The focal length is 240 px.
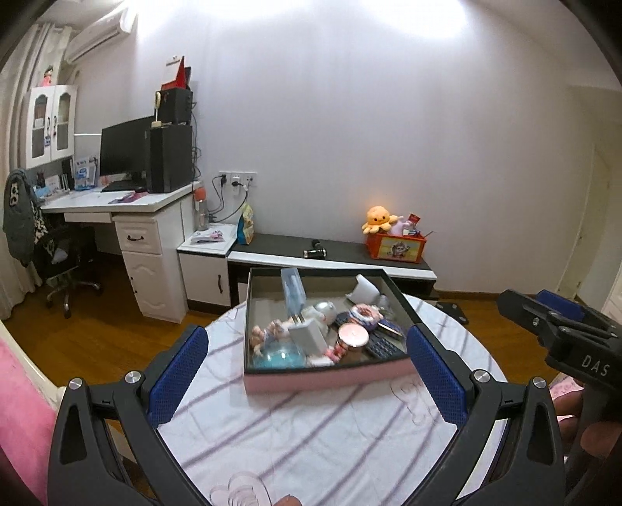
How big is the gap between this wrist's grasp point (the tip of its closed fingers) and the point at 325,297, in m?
0.354

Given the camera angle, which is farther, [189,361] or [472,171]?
[472,171]

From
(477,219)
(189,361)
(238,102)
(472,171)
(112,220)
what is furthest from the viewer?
(477,219)

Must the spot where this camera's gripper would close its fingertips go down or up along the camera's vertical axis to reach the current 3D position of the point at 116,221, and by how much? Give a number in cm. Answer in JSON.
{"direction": "up", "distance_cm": 20.8}

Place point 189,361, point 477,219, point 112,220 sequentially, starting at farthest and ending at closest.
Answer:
point 477,219, point 112,220, point 189,361

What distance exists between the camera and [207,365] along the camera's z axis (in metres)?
0.302

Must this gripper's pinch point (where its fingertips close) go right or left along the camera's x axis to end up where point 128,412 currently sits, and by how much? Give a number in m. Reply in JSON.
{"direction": "left", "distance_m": 0.053}

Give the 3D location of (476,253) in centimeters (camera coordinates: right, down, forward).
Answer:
(135.0, -2.0, 154.1)

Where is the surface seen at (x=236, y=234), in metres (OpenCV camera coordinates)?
(-0.403, -0.127, 1.371)

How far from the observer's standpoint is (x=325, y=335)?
363mm

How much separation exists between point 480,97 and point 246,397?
77.47 inches

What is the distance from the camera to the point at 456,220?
1.441 meters

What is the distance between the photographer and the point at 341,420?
249 mm

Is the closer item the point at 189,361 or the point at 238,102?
the point at 189,361

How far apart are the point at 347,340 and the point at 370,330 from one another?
81 millimetres

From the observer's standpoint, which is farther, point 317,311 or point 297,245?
point 297,245

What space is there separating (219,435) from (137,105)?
6.237ft

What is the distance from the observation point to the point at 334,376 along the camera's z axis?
27.7cm

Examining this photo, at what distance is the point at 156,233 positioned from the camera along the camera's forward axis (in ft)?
3.200

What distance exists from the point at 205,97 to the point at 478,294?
2.574m

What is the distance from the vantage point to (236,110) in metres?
1.192

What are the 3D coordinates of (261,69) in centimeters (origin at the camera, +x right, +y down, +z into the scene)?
(-25.8, -109.5, 107.7)

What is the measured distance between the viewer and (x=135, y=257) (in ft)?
3.391

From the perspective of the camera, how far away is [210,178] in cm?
137.4

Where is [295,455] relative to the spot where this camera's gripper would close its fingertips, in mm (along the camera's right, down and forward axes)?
(-11, 191, 71)

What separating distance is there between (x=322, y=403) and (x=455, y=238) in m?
1.662

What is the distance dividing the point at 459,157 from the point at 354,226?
88.5 cm
